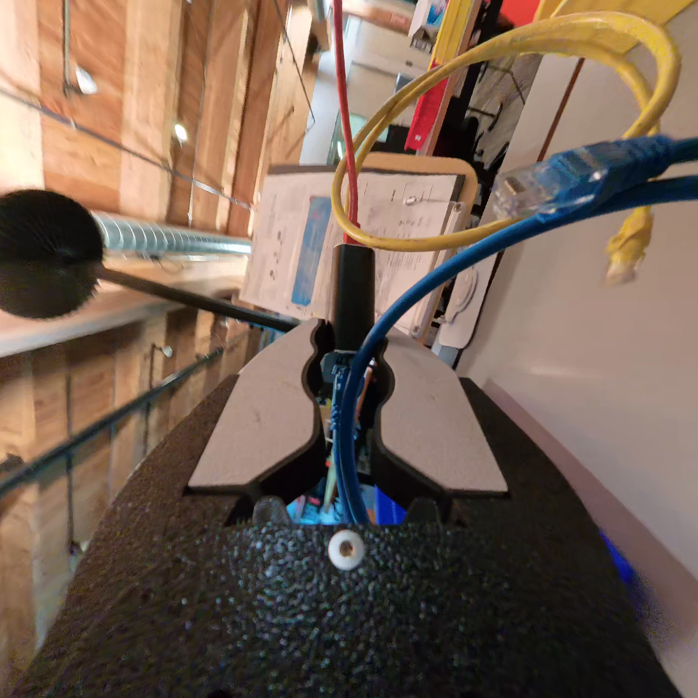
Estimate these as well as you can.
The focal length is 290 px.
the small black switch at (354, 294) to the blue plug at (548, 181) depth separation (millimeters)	56
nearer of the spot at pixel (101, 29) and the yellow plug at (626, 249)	yellow plug at (626, 249)
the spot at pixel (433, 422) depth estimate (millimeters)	77
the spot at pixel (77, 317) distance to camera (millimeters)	2088
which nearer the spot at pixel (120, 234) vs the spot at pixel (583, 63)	spot at pixel (583, 63)
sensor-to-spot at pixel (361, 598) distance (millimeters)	44
